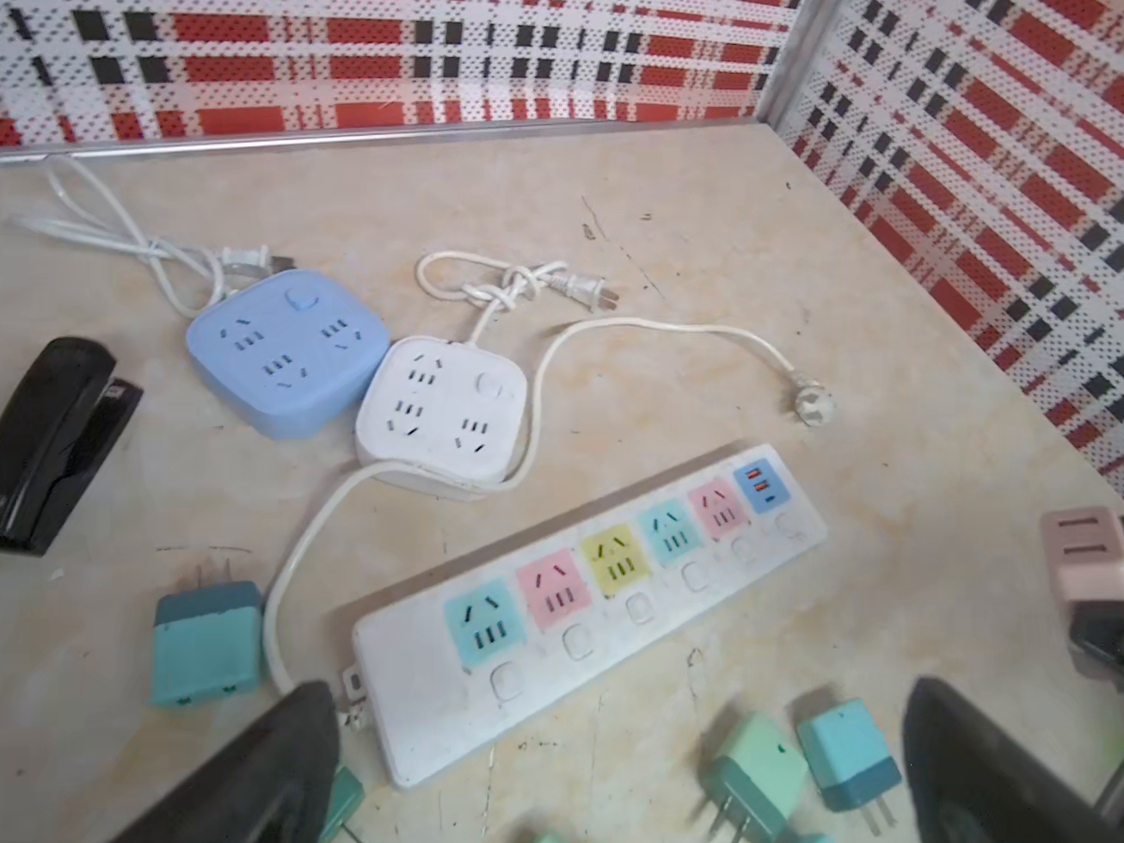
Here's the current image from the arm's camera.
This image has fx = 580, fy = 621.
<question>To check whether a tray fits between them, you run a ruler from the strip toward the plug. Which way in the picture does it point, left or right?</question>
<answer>right</answer>
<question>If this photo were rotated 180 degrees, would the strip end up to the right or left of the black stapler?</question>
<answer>left</answer>
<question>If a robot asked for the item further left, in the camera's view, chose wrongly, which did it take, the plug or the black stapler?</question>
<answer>the plug</answer>
